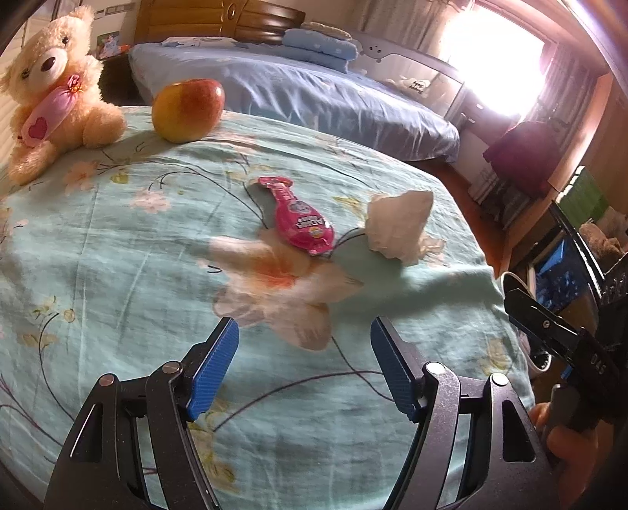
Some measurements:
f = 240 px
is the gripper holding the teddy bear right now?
no, the gripper's jaws are open and empty.
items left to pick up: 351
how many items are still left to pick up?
there are 351 items left to pick up.
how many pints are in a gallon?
there are 8 pints in a gallon.
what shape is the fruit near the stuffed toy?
it's roundish, like a slightly squashed ball.
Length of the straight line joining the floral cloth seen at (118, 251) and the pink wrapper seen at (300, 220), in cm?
14
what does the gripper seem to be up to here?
picking up items from a bed
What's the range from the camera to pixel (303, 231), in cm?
18
